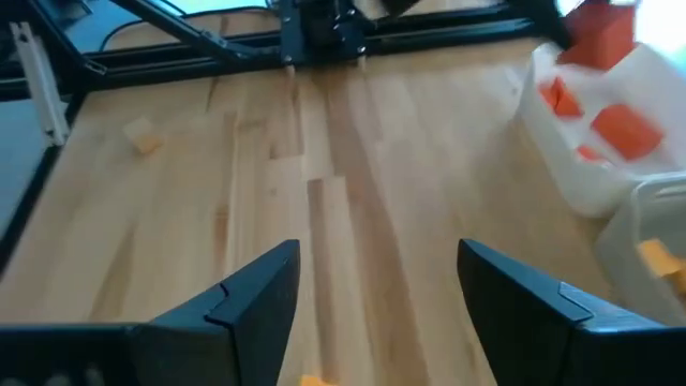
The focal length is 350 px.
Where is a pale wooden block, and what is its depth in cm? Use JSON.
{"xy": [139, 130], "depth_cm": 42.8}
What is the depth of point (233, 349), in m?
0.06
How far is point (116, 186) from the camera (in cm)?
41.2
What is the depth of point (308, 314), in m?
0.32
